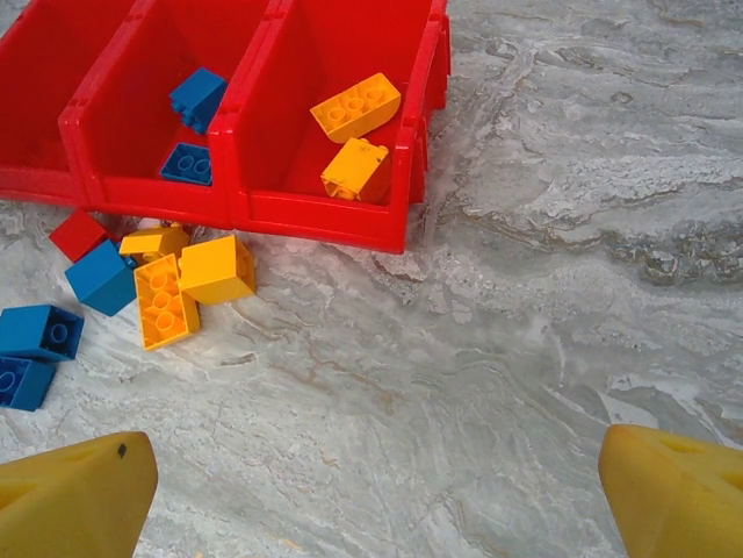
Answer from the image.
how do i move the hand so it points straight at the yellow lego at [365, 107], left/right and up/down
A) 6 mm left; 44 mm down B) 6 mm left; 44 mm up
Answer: B
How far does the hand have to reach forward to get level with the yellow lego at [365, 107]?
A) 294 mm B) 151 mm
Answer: A
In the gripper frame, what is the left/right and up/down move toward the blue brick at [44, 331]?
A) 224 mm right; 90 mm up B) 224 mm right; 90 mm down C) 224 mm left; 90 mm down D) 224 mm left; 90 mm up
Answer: C
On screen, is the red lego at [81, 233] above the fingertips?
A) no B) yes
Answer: B
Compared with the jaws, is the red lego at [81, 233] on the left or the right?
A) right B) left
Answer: B
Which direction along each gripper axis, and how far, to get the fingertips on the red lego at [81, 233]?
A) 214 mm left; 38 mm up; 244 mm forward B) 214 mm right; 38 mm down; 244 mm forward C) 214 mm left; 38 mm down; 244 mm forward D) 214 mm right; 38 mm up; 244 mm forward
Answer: C
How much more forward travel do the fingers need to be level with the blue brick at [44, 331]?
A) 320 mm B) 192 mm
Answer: B
